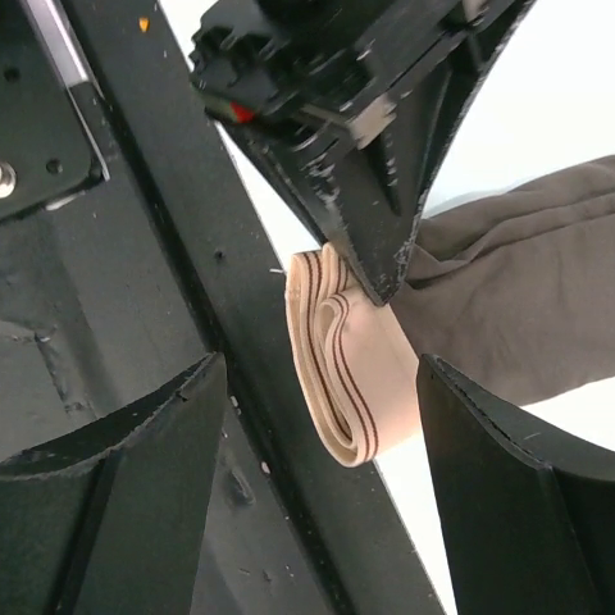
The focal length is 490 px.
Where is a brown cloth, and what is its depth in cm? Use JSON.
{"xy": [577, 278], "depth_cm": 23.6}
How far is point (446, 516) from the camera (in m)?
0.111
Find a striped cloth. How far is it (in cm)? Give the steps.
Position in the image: (354, 358)
Opposite edges: (320, 250), (384, 450)
Apparent size = √((384 − 320)² + (450 − 250)²) = 210 px
Physical size ≈ 7.9 cm
Depth = focal length × physical size / apparent size = 490 × 7.9 / 210 = 18.4 cm
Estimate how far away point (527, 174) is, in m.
0.240
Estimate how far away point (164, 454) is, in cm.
9.1
